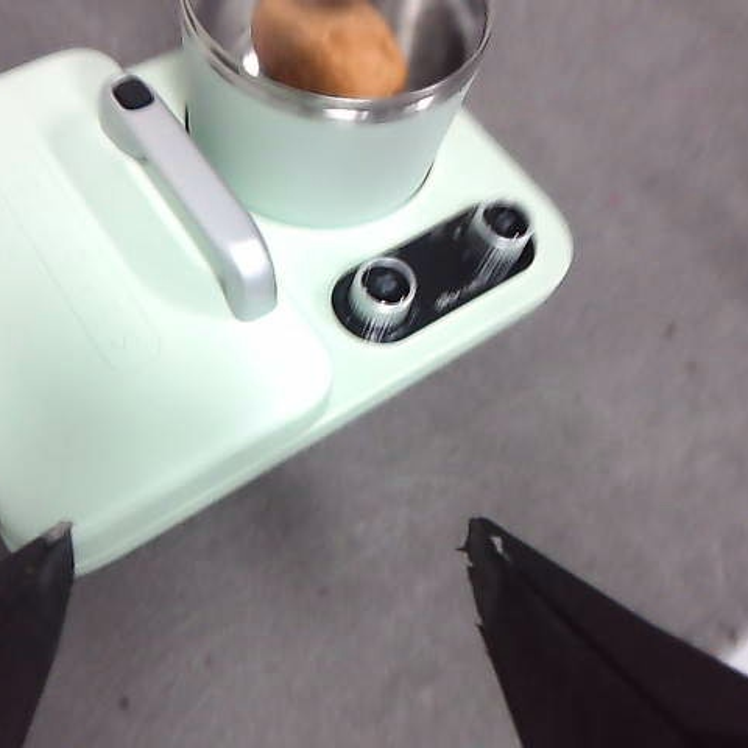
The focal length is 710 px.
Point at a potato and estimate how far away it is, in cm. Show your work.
Location: (326, 49)
Opposite edges: (256, 50), (401, 50)
Apparent size = 401 - 256 = 145 px
Actual size ≈ 7.7 cm
Distance = focal length × actual size / apparent size = 710 × 7.7 / 145 = 37.7 cm
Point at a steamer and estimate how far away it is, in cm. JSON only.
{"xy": [306, 155], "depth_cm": 35.1}
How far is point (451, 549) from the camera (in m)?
0.388
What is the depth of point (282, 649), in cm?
35.9
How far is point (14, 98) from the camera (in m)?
0.386
